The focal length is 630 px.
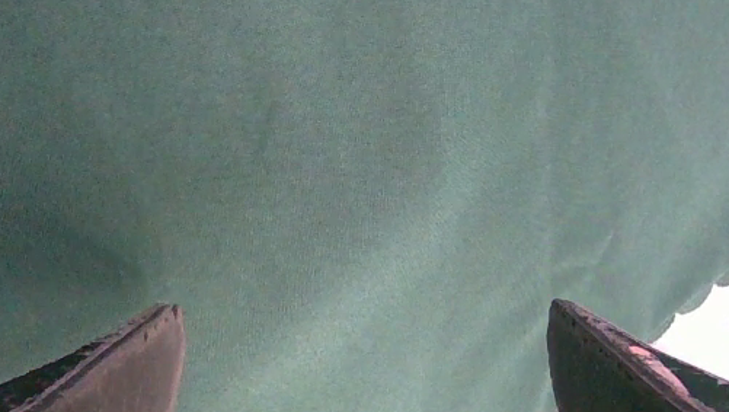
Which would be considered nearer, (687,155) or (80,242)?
(80,242)

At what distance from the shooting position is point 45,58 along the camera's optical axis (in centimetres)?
12.5

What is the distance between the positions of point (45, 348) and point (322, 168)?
0.081m

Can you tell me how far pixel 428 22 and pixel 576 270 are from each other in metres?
0.139

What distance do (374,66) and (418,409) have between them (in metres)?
0.130

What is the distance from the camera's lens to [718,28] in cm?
27.0

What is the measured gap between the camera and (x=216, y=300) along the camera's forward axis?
0.166 m

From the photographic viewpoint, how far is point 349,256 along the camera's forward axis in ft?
0.617

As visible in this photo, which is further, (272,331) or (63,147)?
(272,331)

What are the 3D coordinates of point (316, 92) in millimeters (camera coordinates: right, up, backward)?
(-12, 29, -163)

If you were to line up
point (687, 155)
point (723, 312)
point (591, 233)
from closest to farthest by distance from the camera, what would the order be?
point (591, 233) < point (687, 155) < point (723, 312)

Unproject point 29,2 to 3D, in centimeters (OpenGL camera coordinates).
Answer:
(-6.3, 3.8, -12.0)

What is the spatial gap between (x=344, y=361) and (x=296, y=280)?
3.9cm

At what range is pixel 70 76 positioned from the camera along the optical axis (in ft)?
0.421

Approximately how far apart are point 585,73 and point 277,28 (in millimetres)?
124

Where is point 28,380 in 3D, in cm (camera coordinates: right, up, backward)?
(-5.3, -2.7, -9.7)

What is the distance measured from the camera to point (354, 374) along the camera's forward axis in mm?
206

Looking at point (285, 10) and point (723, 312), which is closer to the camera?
point (285, 10)

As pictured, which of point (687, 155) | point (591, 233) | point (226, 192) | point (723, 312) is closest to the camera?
point (226, 192)

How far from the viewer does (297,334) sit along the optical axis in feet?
0.609

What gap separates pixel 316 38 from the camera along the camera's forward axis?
15.8 centimetres

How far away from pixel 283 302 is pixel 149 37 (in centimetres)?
8.0

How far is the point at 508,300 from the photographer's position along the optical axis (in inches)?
9.57
